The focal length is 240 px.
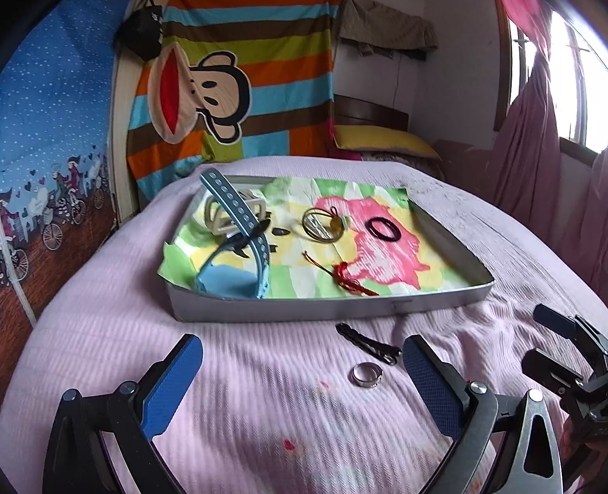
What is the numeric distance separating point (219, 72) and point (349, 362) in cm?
165.5

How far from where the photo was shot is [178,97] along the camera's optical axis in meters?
1.025

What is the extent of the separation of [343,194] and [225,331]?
0.293m

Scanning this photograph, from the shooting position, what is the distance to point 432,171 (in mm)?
1289

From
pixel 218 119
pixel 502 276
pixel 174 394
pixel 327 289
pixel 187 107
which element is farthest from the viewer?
pixel 218 119

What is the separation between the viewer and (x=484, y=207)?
1.512 ft

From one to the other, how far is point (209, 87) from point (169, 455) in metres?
1.599

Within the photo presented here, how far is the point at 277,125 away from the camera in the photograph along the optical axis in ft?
4.470

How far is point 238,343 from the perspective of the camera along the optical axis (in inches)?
5.72

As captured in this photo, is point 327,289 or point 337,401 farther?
point 327,289

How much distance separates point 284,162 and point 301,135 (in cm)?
97.6

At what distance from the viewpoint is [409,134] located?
1.361 meters

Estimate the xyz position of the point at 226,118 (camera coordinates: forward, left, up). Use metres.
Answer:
(1.254, 0.457, 0.781)

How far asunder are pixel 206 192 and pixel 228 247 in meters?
0.195

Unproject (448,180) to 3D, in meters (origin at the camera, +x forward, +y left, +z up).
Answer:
(1.306, -0.916, 0.444)

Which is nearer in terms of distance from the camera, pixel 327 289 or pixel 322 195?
pixel 327 289

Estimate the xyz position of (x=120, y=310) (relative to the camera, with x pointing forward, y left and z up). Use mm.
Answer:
(128, 128, -41)

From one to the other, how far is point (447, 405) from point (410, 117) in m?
2.095

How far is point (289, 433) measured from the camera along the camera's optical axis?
0.092 metres

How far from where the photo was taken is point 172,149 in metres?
1.058

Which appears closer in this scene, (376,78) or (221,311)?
(221,311)

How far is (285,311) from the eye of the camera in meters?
0.164

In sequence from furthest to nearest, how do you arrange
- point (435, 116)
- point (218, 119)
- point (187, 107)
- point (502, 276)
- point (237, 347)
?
point (435, 116), point (218, 119), point (187, 107), point (502, 276), point (237, 347)
